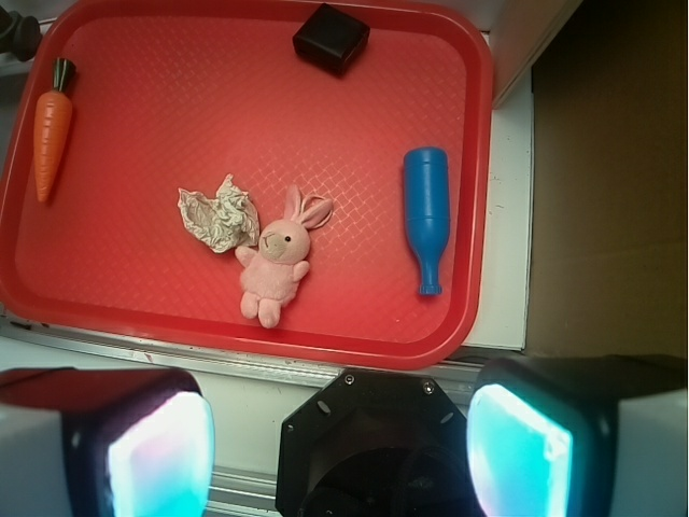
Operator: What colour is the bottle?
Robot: The bottle is blue.
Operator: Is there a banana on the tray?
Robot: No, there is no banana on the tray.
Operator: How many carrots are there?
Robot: There is one carrot.
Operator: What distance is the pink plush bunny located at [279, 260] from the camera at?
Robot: 25.4 centimeters
